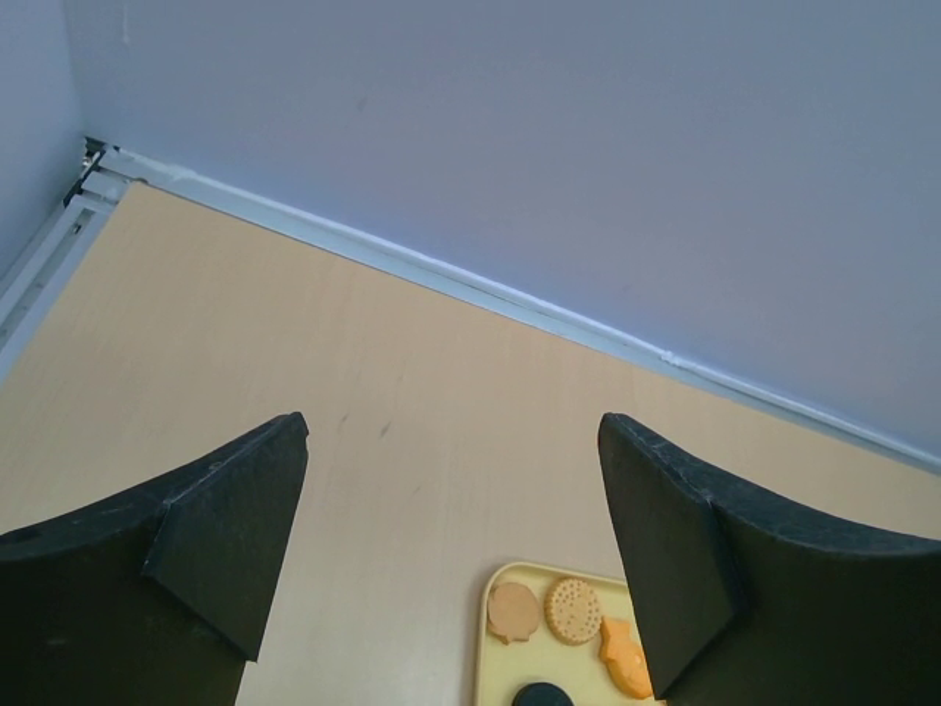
The gripper should back off from the tan cookie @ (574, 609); which way should it move sideways? -> left
The yellow tray @ (507, 668) left of the jaws? True or false? -> false
Would a 0.03m advance along the gripper axis leave the fingertips short of the level of the tan cookie? True or false? -> true
